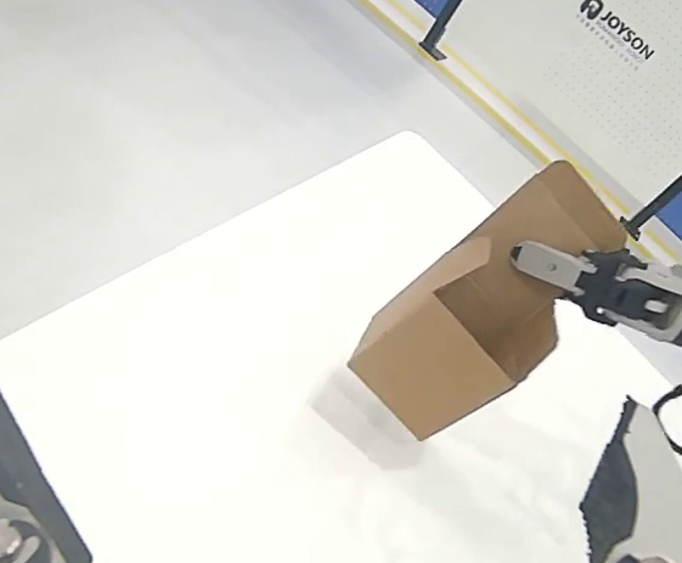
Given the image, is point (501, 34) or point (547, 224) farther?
point (501, 34)

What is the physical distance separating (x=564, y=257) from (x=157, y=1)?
2.106 meters

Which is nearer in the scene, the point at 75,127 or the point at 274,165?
the point at 75,127

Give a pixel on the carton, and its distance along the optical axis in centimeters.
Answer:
[440, 352], 39.7 centimeters

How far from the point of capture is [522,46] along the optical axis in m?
3.108

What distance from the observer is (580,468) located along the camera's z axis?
57.7 cm

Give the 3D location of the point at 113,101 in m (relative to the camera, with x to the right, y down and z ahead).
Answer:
(-0.608, -0.477, 1.632)

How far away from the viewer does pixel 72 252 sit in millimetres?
1213

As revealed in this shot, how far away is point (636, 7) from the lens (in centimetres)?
278.5

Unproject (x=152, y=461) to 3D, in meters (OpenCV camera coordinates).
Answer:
(-0.115, 0.108, 0.339)

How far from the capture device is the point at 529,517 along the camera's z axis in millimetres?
490

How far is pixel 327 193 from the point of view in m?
0.646

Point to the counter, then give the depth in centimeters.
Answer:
(173, 510), 32.5 centimeters

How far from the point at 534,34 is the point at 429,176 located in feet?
8.563

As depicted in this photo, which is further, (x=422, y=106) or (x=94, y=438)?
(x=422, y=106)

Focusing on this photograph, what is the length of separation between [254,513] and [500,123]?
3023 mm

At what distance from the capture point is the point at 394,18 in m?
3.336

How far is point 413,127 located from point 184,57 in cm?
97.7

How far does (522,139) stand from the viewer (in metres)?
3.089
